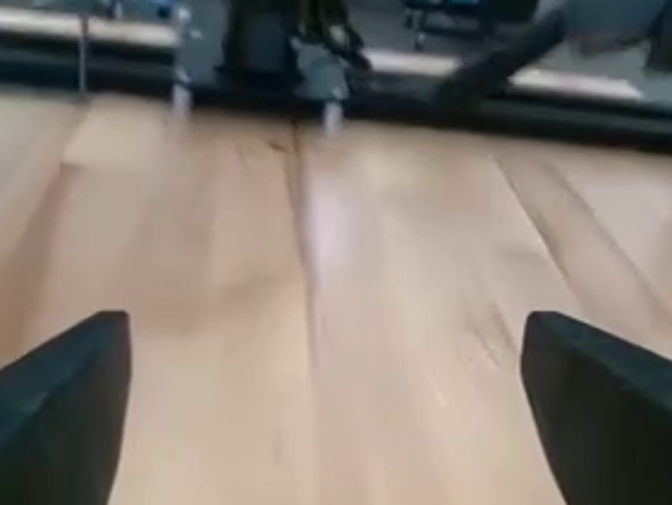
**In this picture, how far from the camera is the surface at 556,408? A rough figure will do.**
~10 cm

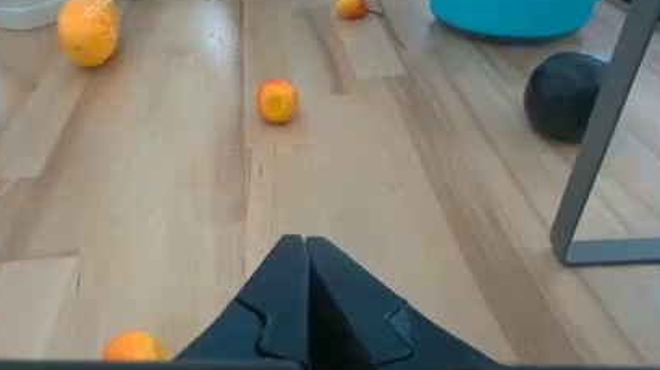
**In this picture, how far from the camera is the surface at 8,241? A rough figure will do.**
~28 cm

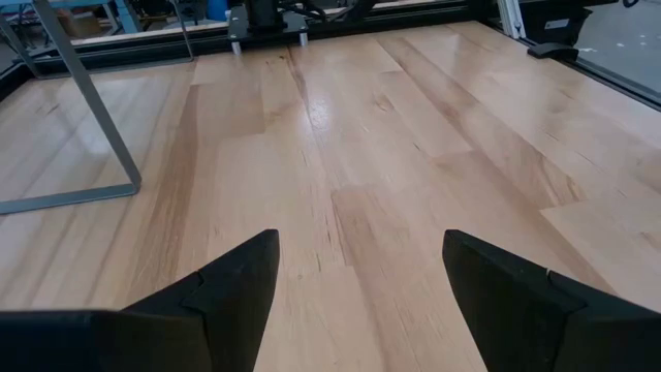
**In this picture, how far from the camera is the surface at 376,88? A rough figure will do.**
~40 cm

